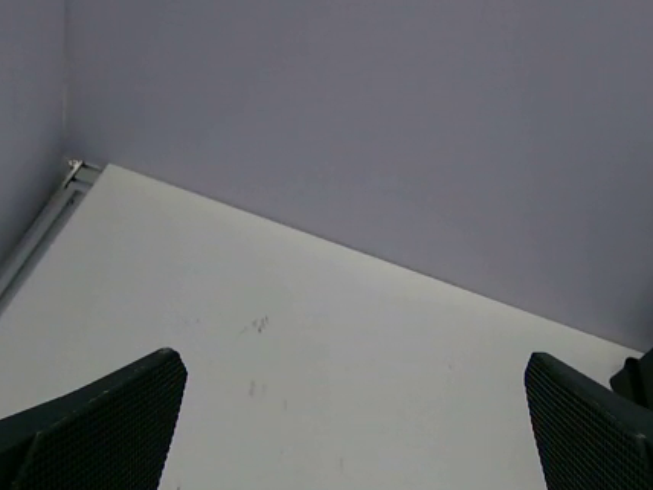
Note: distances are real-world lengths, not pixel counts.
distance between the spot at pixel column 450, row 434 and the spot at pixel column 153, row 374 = 60.6 centimetres
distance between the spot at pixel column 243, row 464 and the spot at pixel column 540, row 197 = 46.4 centimetres
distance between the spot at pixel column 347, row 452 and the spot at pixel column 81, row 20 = 54.5 centimetres
